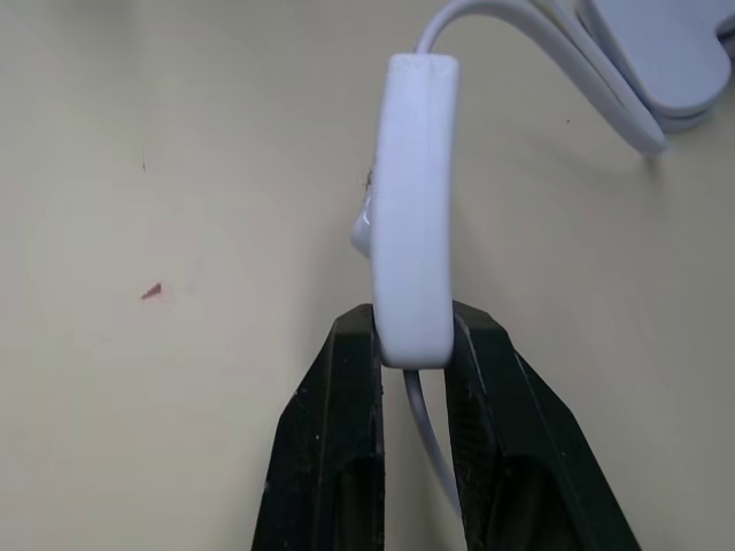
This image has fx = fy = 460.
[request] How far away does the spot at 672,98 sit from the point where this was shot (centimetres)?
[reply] 16.2 centimeters.
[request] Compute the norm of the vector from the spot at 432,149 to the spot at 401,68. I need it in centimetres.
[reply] 1.8 centimeters.
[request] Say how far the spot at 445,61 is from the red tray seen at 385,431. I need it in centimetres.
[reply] No red tray in this image.
